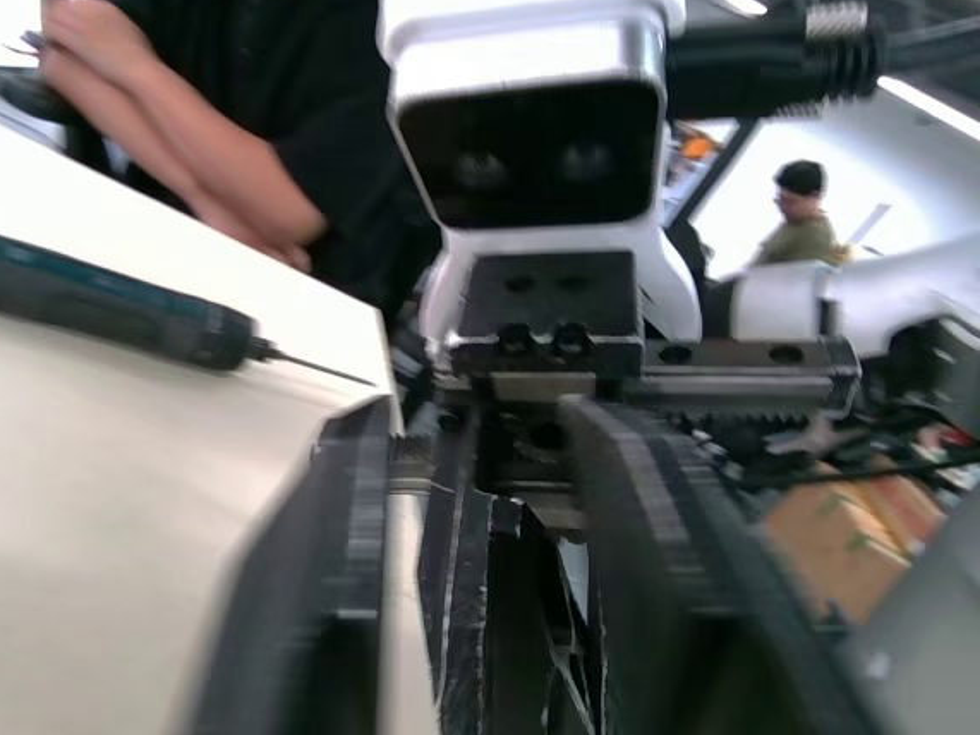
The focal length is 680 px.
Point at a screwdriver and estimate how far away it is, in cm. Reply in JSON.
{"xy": [9, 275], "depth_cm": 35.0}
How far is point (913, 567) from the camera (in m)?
0.244
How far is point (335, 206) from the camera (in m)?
0.865
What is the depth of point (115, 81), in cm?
83.0
